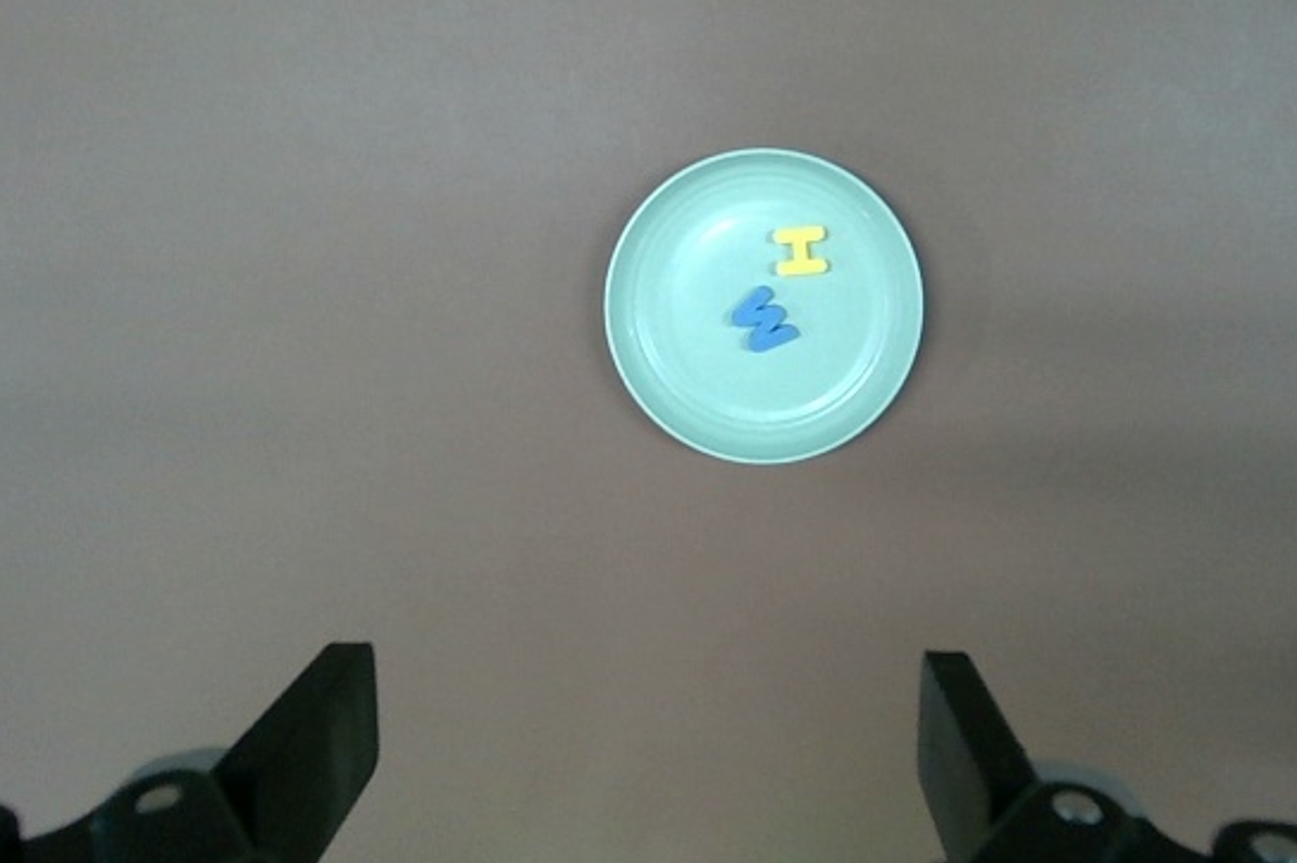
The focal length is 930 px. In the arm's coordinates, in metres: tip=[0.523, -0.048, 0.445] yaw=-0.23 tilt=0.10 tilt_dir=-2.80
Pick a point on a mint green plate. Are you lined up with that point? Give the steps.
Mint green plate: pixel (678, 375)
Going straight down, the gripper lands at: (748, 348)
Offset right in the picture ≈ -0.046 m
Offset up in the picture ≈ -0.017 m
Picture right, in the arm's axes = (cos(yaw), sin(yaw)) = (cos(-0.23), sin(-0.23)) = (0.974, -0.228)
Picture up, in the arm's axes = (-sin(yaw), cos(yaw)) = (0.228, 0.974)
Move = offset right * picture right + offset up * picture up = -0.046 * (0.974, -0.228) + (-0.017) * (0.228, 0.974) = (-0.049, -0.006) m
Goal = tip + move = (0.523, -0.048) + (-0.049, -0.006) = (0.474, -0.054) m
Length of the move = sqrt((-0.049)^2 + (-0.006)^2) = 0.049 m
Lined up (within 0.02 m)? 0.049 >= 0.02, so no
